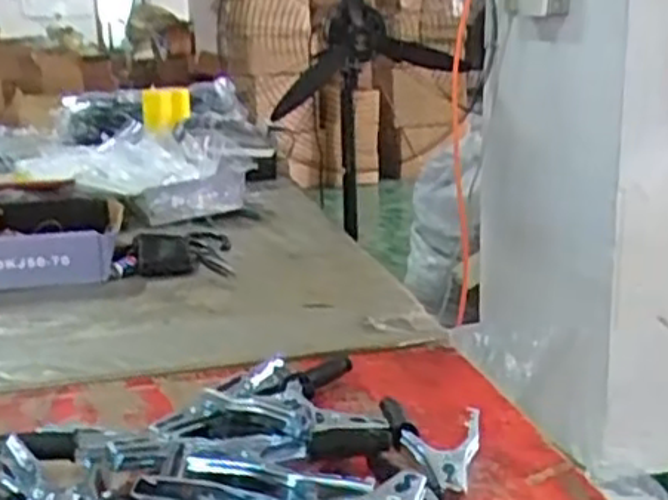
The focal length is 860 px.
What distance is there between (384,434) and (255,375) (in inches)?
7.41

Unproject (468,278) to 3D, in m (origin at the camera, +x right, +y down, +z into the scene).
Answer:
(0.431, 0.092, 2.743)

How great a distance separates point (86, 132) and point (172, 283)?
1.65 m

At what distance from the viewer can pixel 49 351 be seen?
3.057 feet

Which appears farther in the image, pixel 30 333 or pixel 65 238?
pixel 65 238

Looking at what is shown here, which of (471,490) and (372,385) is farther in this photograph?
(372,385)

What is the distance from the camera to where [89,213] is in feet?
4.55

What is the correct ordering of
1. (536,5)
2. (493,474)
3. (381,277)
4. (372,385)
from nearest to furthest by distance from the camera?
(493,474) → (372,385) → (381,277) → (536,5)

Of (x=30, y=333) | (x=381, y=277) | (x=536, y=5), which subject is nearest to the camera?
(x=30, y=333)

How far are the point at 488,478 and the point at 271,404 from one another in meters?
0.18

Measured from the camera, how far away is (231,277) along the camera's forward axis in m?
1.17

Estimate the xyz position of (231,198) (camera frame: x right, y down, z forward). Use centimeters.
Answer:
(-18.6, -9.3, 156.3)

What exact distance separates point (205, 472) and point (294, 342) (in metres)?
0.39

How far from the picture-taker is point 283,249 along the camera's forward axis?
1.29 m

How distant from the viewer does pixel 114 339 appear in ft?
3.18

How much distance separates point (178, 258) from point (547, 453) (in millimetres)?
700

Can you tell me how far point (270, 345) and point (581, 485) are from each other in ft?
1.44

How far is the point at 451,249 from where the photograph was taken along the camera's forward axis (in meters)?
2.96

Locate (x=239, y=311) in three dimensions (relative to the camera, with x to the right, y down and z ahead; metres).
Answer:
(-0.117, 0.076, 1.059)

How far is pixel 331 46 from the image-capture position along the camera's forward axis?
236.9cm

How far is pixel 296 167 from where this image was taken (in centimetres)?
248.4

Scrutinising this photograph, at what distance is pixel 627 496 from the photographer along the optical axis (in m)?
1.84

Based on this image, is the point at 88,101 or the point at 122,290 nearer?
the point at 122,290
